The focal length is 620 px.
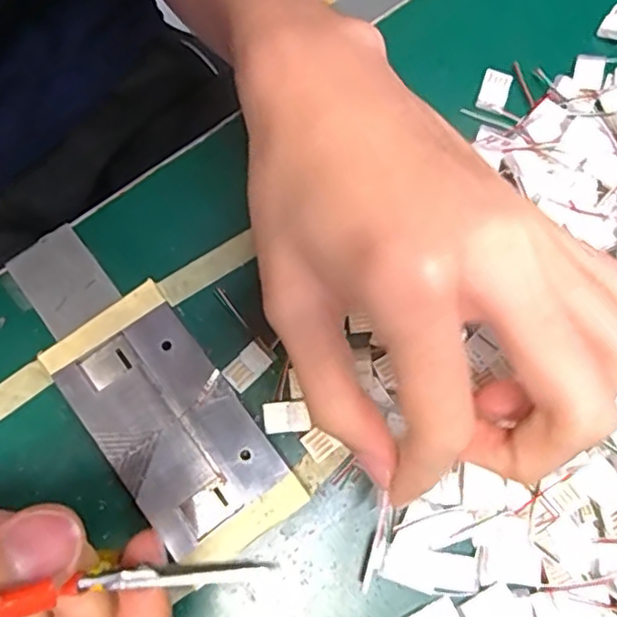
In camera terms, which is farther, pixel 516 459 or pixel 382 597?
pixel 382 597

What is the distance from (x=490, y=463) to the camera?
0.563 ft

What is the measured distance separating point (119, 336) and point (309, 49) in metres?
0.121

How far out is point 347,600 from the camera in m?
0.220

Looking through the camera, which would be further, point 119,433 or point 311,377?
point 119,433

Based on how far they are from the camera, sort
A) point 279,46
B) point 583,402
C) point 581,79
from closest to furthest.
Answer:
point 583,402 → point 279,46 → point 581,79

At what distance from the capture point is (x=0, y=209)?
378 millimetres

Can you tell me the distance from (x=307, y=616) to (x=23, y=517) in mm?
117

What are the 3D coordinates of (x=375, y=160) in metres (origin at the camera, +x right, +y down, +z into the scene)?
(0.018, -0.039, 0.165)

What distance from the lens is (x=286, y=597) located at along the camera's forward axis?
22.0 centimetres

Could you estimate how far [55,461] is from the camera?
0.228 metres

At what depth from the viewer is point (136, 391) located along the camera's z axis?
225mm

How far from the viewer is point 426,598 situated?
21.9 centimetres

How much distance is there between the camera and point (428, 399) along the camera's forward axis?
157 millimetres

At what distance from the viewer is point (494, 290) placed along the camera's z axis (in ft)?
0.496

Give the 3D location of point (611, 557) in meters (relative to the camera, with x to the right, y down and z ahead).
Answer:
(0.104, 0.085, 0.214)

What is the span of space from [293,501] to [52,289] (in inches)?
4.81

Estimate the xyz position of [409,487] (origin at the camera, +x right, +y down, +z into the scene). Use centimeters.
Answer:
(2.9, 5.2, 18.1)

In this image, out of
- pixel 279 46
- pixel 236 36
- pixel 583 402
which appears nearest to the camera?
pixel 583 402

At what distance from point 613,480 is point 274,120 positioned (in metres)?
0.163

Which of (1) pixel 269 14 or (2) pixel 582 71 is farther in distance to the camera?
(2) pixel 582 71

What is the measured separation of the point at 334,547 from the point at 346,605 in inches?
0.77
